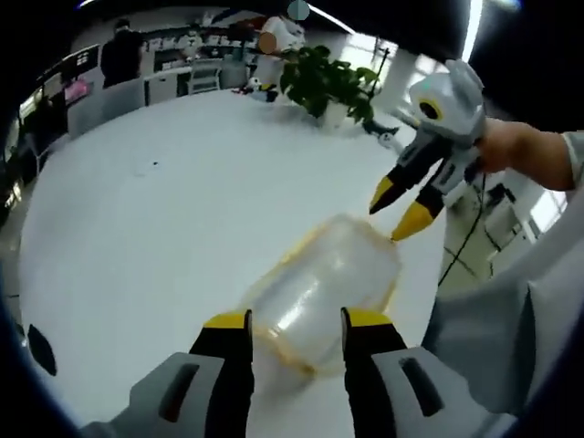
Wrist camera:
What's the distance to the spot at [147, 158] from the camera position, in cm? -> 33.1 centimetres.
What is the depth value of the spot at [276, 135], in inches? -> 20.1 inches.
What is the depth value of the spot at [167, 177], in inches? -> 12.0 inches.
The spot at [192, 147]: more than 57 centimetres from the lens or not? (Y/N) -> N.
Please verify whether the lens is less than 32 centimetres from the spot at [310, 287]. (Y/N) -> Y.
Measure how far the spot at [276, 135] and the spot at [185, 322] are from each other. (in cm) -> 49.6 centimetres.
